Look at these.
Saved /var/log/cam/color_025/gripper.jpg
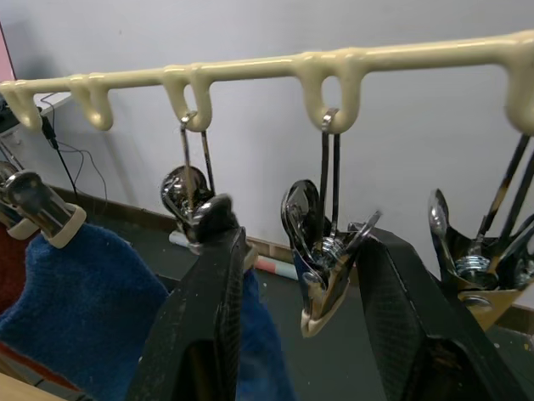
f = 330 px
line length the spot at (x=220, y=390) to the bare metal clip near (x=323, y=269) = 4.2 centimeters
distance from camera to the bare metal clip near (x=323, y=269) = 9.4 centimeters
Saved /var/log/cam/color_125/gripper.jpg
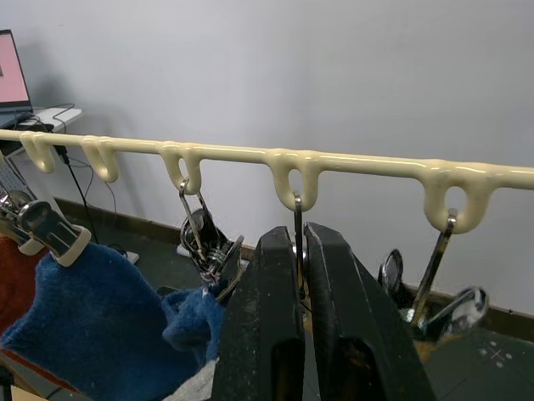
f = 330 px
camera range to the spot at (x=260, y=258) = 8.0 centimeters
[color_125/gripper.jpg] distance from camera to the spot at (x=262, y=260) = 7.9 centimeters
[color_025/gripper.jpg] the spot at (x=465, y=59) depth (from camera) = 7.1 centimeters
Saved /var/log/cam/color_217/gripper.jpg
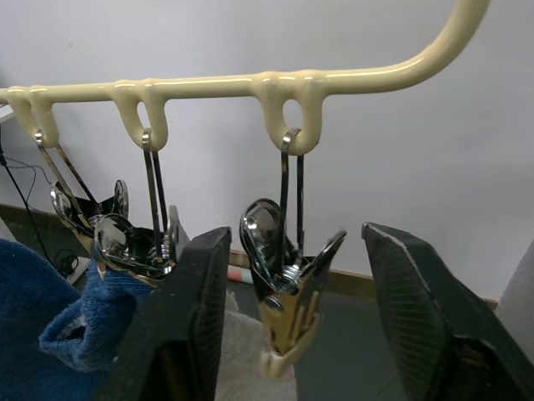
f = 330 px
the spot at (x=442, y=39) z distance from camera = 10.4 centimeters
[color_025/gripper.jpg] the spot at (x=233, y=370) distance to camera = 7.4 centimeters
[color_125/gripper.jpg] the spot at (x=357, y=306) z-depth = 6.6 centimeters
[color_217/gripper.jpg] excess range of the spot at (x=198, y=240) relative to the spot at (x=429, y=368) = 2.6 centimeters
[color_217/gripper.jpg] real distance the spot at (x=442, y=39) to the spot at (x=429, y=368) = 9.5 centimeters
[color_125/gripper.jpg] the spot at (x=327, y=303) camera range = 6.8 centimeters
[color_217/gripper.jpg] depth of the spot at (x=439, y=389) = 6.5 centimeters
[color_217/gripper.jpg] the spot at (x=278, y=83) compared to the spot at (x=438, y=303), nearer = the spot at (x=438, y=303)
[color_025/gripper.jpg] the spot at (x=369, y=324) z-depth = 8.6 centimeters
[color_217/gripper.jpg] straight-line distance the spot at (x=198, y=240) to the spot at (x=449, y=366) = 6.4 centimeters
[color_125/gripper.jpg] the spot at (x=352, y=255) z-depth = 8.1 centimeters
